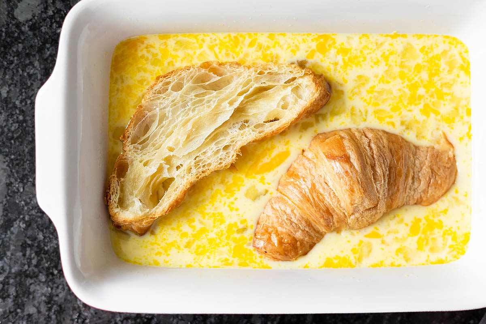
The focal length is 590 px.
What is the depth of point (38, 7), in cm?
40.3
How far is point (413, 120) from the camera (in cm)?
38.8
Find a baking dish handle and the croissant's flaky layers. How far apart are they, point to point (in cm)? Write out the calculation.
Baking dish handle: pixel (51, 150), depth ≈ 34.5 cm
Croissant's flaky layers: pixel (202, 131), depth ≈ 37.6 cm
Gap in the image plane ≈ 8.7 cm
Depth gap = 37.6 - 34.5 = 3.1 cm
Distance = sqrt(gap in the image plane^2 + depth gap^2) = sqrt(8.7^2 + 3.1^2) = 9.2 cm
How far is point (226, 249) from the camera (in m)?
0.39
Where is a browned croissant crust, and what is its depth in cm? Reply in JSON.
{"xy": [349, 187], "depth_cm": 35.9}
